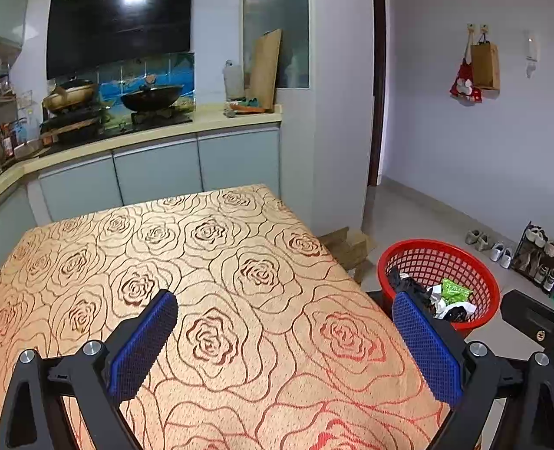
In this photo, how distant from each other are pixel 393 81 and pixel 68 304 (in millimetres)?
2568

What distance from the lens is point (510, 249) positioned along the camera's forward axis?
1284 mm

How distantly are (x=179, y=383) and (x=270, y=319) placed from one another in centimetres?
12.4

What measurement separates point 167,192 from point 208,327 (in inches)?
36.03

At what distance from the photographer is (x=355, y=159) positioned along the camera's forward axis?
43.66 inches

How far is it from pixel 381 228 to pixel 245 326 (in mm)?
1655

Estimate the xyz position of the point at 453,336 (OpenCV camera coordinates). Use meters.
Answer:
(0.059, 0.038, 0.070)

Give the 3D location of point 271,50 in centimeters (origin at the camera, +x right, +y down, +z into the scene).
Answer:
(-2.9, -79.1, 103.4)

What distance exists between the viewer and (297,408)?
0.19m

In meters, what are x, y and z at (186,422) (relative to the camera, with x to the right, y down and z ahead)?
(-0.079, 0.171, 0.176)

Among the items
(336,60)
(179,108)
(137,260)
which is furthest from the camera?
(179,108)

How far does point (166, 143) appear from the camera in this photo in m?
0.98

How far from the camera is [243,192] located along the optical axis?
1.998 feet

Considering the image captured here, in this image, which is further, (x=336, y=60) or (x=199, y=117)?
(x=199, y=117)

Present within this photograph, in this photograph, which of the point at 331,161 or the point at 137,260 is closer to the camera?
the point at 137,260

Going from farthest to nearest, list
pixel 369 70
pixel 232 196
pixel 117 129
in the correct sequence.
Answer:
pixel 117 129 → pixel 369 70 → pixel 232 196

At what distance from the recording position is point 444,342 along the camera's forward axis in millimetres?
68

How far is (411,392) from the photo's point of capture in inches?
7.59

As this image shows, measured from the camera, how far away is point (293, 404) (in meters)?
0.20

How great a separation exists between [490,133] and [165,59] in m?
2.17

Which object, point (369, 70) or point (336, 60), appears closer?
point (336, 60)

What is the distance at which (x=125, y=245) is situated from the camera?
41.8 cm

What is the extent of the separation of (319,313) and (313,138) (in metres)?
0.82
